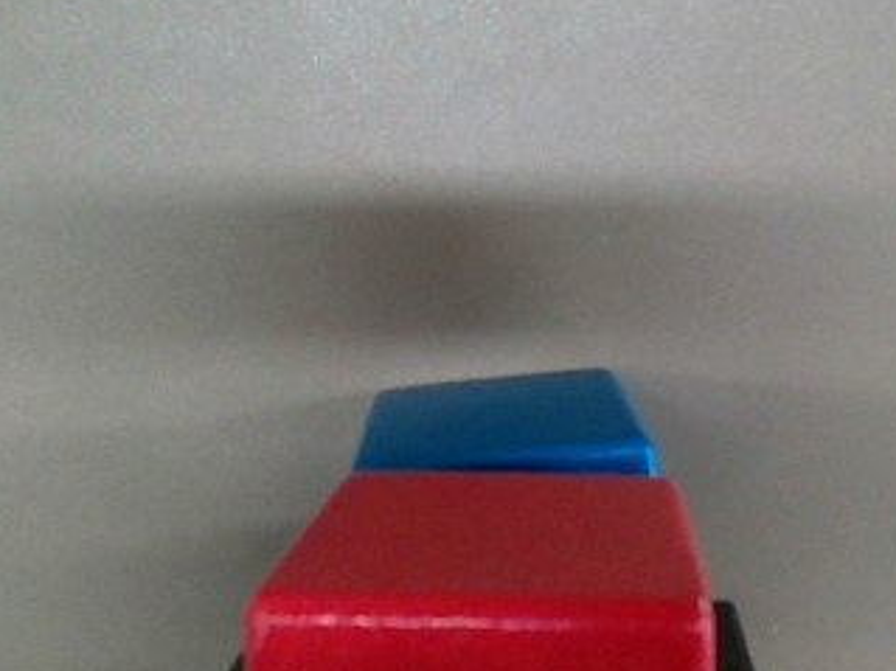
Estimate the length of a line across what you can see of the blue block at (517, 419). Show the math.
Actual span ~ 4.9 cm
Edges: (370, 417), (642, 422)
Span in the image = sqrt((642 - 370)**2 + (422 - 417)**2) = 272 px
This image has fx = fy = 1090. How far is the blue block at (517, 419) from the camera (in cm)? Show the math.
Depth = focal length * actual span / span in the image = 1090 * 4.9 / 272 = 19.6 cm
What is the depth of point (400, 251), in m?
0.21
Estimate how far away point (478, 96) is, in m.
0.21
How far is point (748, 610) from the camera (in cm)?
23.0
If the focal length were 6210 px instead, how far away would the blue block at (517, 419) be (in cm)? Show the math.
Depth = focal length * actual span / span in the image = 6210 * 4.9 / 272 = 111.9 cm
